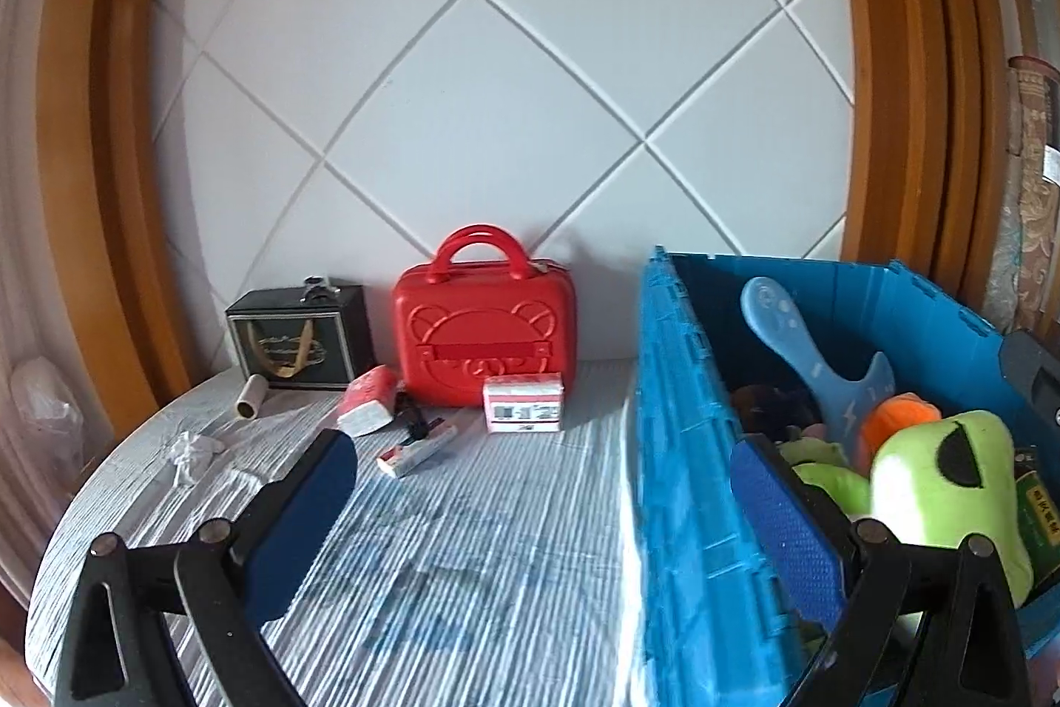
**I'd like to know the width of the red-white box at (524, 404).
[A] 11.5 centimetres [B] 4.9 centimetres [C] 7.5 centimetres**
[A] 11.5 centimetres

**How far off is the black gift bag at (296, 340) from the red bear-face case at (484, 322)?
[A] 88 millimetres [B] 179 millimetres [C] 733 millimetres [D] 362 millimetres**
[D] 362 millimetres

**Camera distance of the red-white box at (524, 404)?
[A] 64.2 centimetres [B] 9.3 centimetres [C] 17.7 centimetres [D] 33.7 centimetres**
[A] 64.2 centimetres

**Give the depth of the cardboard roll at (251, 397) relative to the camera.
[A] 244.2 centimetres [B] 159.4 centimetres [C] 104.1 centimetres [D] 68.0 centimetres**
[D] 68.0 centimetres

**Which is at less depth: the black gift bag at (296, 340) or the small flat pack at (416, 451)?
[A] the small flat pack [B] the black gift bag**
[A] the small flat pack

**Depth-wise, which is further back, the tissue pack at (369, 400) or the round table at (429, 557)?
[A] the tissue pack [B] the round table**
[A] the tissue pack

